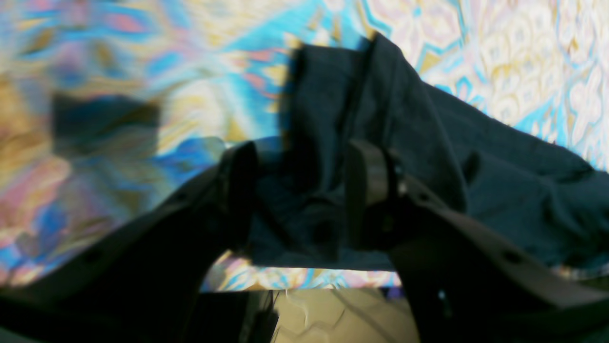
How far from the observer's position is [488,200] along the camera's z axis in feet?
0.707

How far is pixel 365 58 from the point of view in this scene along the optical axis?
0.164 m

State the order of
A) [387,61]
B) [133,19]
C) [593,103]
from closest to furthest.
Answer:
[133,19] < [387,61] < [593,103]

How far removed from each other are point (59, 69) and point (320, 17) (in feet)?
0.465

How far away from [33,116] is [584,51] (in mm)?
425

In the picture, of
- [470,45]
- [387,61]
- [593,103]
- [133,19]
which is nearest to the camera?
[133,19]

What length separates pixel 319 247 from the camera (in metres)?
0.174

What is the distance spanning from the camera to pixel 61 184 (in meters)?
0.139

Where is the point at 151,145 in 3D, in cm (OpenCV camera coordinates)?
(-9.0, -1.7, 14.7)

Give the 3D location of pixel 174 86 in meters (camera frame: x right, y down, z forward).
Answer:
(-0.075, -0.049, 0.143)

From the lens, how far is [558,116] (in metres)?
0.252

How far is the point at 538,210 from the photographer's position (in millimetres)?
238

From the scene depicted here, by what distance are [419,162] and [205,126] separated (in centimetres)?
14.6

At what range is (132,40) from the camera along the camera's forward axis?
132mm

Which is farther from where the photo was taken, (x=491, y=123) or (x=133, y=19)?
(x=491, y=123)

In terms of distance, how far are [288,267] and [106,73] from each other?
0.530ft

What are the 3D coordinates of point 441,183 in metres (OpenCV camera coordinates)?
(0.098, 0.007, 0.192)

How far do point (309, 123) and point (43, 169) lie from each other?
0.145m

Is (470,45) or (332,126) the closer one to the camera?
(332,126)

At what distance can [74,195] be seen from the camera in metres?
0.142

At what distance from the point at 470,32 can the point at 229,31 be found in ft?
0.575

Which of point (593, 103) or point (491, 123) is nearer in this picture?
point (491, 123)

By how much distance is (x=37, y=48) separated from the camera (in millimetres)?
121
